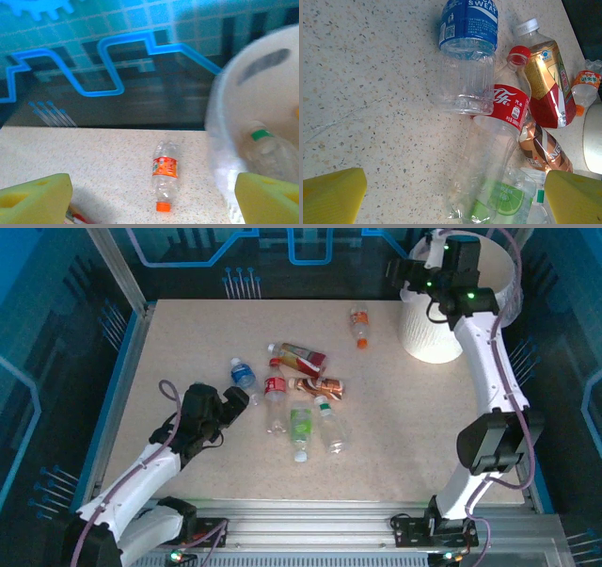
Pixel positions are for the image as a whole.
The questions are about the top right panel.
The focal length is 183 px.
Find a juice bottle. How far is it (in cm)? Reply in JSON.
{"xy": [548, 79], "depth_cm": 27.7}
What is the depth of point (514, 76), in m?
0.236
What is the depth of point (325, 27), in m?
0.149
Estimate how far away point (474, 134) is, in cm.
23.6
